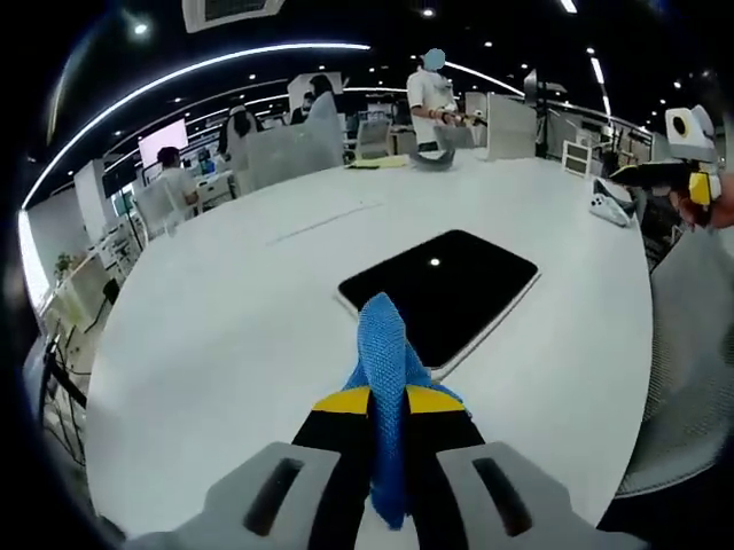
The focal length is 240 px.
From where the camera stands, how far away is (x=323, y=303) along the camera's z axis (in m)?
0.272

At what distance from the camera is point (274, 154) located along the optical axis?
93.5 centimetres

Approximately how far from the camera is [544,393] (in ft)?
0.504

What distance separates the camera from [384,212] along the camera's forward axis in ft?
1.568

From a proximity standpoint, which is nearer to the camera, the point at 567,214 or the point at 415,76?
the point at 567,214

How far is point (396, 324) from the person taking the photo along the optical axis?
0.440 ft

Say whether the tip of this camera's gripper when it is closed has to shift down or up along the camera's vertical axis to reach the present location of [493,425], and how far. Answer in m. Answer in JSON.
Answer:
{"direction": "down", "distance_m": 0.058}

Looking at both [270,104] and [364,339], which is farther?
[270,104]

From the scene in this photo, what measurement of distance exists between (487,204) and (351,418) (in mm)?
536

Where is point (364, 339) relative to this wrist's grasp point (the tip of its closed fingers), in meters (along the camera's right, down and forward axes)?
(-0.007, -0.018, 0.006)

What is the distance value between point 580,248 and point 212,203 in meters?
2.693

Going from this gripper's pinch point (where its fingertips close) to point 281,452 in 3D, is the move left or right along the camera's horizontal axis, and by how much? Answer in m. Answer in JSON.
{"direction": "left", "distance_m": 0.027}

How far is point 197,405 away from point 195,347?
0.085 metres

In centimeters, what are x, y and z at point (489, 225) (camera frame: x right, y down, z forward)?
(19.6, -10.1, 40.3)

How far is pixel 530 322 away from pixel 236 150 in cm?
243.5

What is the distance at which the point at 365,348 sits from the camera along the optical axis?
4.92 inches

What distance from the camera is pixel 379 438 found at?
85mm

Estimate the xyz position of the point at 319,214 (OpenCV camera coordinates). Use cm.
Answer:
(-13.5, -14.3, 50.4)

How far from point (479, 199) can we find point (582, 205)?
369 mm

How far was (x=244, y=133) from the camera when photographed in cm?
166.0

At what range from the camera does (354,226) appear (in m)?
0.435

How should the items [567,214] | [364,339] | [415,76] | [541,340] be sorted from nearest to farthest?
[364,339], [541,340], [567,214], [415,76]

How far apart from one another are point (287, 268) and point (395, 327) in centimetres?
25.8

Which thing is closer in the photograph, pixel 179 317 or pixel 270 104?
pixel 179 317

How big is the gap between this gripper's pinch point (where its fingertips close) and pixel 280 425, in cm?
10.7

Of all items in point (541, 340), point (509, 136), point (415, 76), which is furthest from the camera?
point (415, 76)

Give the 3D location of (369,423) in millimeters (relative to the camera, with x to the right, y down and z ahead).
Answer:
(-4, 55, 81)
